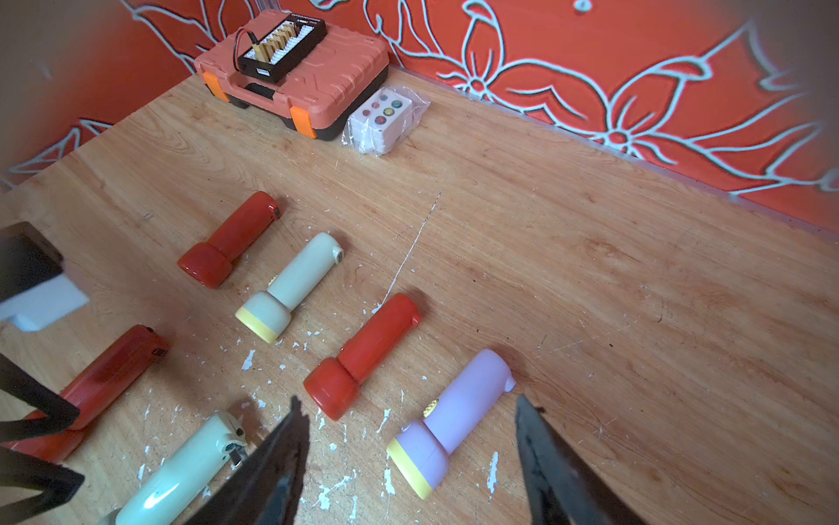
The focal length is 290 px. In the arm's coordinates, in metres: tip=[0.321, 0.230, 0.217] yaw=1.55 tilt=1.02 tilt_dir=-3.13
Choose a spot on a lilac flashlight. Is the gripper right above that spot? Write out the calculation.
Lilac flashlight: at (454, 400)
Going straight down, the gripper lands at: (419, 440)
Gap right in the picture ≈ 0.030 m
Gap up in the picture ≈ 0.029 m
Picture right, in the arm's axes = (cos(yaw), sin(yaw)) = (cos(1.55), sin(1.55)) = (0.021, 1.000)
Picture up, in the arm's axes = (-sin(yaw), cos(yaw)) = (-1.000, 0.021)
Move = gap right * picture right + gap up * picture up = 0.030 * (0.021, 1.000) + 0.029 * (-1.000, 0.021) = (-0.028, 0.031) m
New position = tip + move = (0.321, 0.230) + (-0.028, 0.031) = (0.293, 0.261) m
Distance to move = sqrt((-0.028)^2 + 0.031^2) = 0.042 m
Lined up (within 0.02 m)? 0.042 >= 0.02, so no
